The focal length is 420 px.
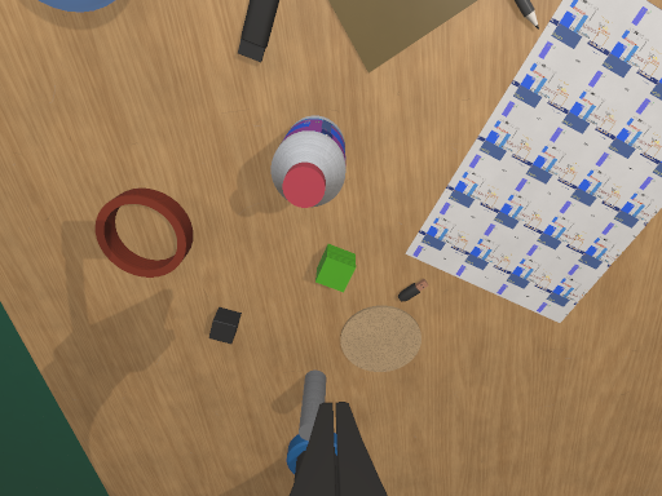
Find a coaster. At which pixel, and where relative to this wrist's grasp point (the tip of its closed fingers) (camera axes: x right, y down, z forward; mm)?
(380, 339), offset (60, 62, 385)

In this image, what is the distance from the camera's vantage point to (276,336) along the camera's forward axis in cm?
51.7

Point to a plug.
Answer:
[257,29]

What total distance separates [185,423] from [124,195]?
0.342m

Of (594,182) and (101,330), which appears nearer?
(594,182)

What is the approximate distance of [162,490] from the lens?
65.3 centimetres

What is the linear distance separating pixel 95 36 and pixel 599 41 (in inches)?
17.63

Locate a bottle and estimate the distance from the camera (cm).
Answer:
(310, 163), 29.9 cm

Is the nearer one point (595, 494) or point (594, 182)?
point (594, 182)

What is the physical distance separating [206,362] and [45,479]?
2.116 meters

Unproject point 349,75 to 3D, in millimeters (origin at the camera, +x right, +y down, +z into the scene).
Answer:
(17, -159, 385)

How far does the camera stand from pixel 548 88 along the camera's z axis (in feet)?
1.264

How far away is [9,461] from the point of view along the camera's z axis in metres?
1.946

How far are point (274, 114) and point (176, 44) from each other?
105mm

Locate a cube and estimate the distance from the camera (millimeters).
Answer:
[335, 268], 436 millimeters

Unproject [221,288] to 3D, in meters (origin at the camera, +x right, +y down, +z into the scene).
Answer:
(-0.128, 0.048, 0.489)

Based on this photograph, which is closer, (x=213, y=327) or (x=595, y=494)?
(x=213, y=327)

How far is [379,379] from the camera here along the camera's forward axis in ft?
1.780

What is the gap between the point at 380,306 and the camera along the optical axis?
0.491 metres

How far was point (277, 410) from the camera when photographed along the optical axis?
572mm

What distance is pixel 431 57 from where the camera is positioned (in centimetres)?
37.7
